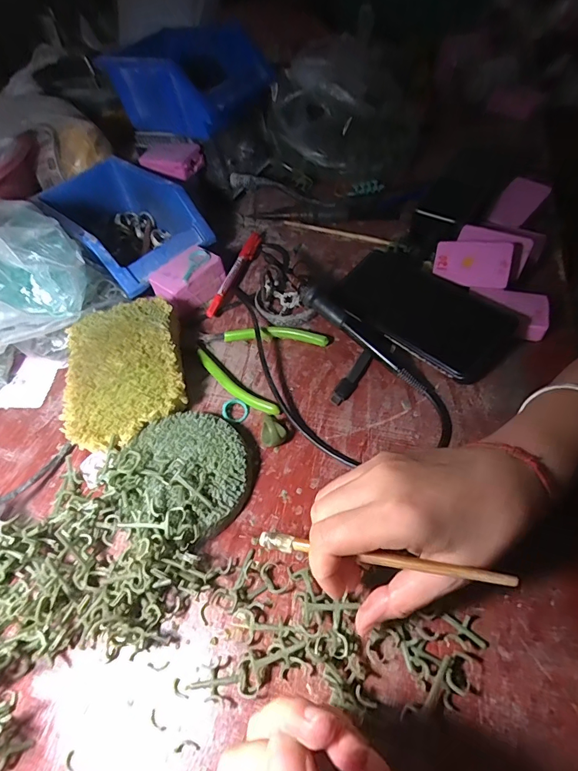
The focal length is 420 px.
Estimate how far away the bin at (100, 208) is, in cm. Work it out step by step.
Edge pixels: (66, 181), (145, 292)
Physical size across the line of sight: about 15.9 cm
Size in pixels = sqrt((145 - 66)^2 + (292 - 181)^2) = 136 px
Depth = focal length * physical size / size in pixels = 420 * 15.9 / 136 = 49.1 cm
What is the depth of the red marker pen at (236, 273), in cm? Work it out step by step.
Edge pixels: (259, 233), (209, 318)
Physical size across the line of sight: about 11.0 cm
Size in pixels = sqrt((259 - 209)^2 + (318 - 233)^2) = 99 px
Depth = focal length * physical size / size in pixels = 420 * 11.0 / 99 = 46.7 cm
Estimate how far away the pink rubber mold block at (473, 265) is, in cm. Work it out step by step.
Edge pixels: (433, 262), (511, 266)
Physical size across the line of sight: about 7.7 cm
Size in pixels = sqrt((511 - 433)^2 + (266 - 262)^2) = 78 px
Depth = focal length * physical size / size in pixels = 420 * 7.7 / 78 = 41.5 cm
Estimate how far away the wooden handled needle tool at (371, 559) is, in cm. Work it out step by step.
Edge pixels: (258, 538), (518, 584)
Physical size across the line of sight: about 14.7 cm
Size in pixels = sqrt((518 - 258)^2 + (584 - 538)^2) = 264 px
Depth = focal length * physical size / size in pixels = 420 * 14.7 / 264 = 23.4 cm
